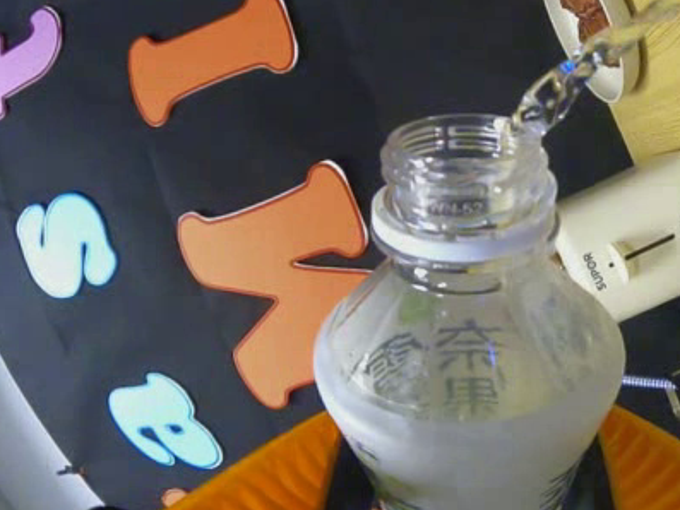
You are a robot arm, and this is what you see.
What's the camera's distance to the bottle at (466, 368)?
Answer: Roughly 93 mm.
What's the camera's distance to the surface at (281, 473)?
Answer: Roughly 118 mm.
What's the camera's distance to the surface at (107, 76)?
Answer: Roughly 845 mm.
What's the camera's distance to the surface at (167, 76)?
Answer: Roughly 809 mm.
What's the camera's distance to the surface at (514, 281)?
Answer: Roughly 93 mm.
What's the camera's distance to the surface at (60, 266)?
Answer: Roughly 939 mm.
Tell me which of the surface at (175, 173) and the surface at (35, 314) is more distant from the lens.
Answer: The surface at (35, 314) is further away.
